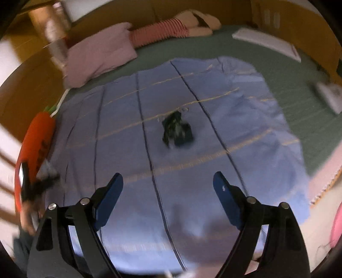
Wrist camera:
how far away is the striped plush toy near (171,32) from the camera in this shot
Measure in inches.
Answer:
27.6 inches
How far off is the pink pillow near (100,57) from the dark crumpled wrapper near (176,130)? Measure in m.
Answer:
0.737 metres
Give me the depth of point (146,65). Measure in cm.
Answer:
56.2 centimetres
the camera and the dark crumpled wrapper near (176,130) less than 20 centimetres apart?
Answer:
no
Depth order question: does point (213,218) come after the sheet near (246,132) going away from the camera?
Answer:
no
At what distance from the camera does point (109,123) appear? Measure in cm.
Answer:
39.1 centimetres
